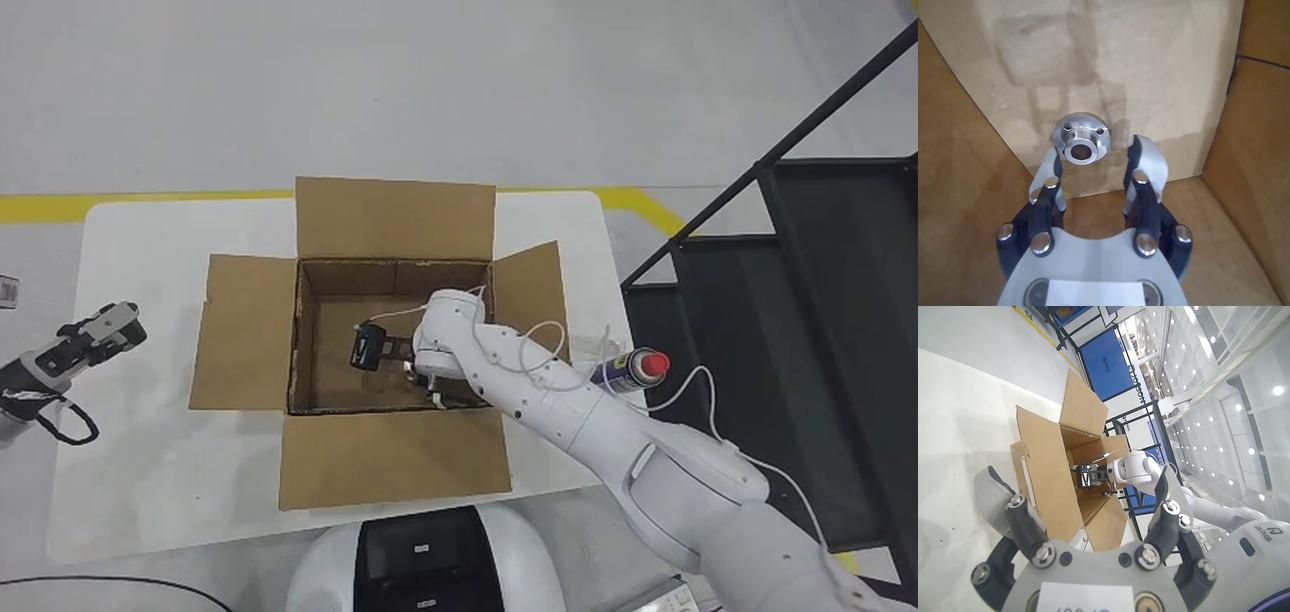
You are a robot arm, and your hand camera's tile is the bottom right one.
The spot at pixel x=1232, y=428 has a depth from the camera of fourteen feet.
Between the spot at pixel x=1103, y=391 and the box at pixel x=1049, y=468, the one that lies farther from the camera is the spot at pixel x=1103, y=391.
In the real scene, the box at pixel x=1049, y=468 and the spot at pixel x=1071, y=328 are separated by twelve feet, point to point.
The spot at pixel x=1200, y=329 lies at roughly twelve feet from the camera.
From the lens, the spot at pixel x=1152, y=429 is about ten feet away.
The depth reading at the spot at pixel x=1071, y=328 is nine feet.
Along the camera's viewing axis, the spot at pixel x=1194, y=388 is sixteen feet out.
